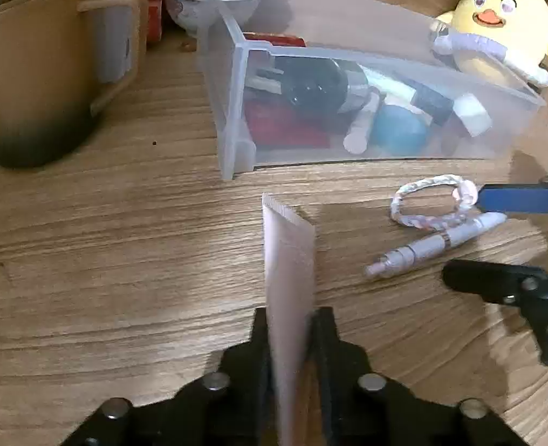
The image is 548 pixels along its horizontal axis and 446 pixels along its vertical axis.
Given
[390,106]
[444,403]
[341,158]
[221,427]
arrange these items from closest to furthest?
[221,427], [444,403], [390,106], [341,158]

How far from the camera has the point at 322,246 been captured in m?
0.161

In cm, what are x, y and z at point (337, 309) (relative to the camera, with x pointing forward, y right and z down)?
(14.0, 2.8, 3.8)

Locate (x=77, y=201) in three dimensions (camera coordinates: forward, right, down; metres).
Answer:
(0.156, -0.106, -0.012)

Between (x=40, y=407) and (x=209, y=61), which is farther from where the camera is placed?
(x=209, y=61)

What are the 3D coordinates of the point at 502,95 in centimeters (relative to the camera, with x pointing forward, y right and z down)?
(17.9, 15.8, -9.2)

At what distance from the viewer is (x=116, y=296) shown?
128 millimetres

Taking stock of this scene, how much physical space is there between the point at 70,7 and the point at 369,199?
197mm

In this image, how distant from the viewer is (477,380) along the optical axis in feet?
0.402

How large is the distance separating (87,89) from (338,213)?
0.163 meters

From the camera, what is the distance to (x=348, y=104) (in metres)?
0.162

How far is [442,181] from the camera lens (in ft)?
0.668

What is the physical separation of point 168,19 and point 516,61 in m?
0.399

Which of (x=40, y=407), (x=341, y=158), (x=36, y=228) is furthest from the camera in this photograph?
(x=341, y=158)

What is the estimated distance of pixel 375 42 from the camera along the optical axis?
0.293 meters

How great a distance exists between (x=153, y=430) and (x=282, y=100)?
0.140 meters

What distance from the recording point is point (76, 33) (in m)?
0.129

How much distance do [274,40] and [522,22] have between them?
32.8 centimetres

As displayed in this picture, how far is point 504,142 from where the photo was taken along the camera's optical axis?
230mm

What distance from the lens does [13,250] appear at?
0.428ft

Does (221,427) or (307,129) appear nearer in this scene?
(221,427)

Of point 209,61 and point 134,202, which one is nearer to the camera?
point 134,202

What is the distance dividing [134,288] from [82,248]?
0.036m
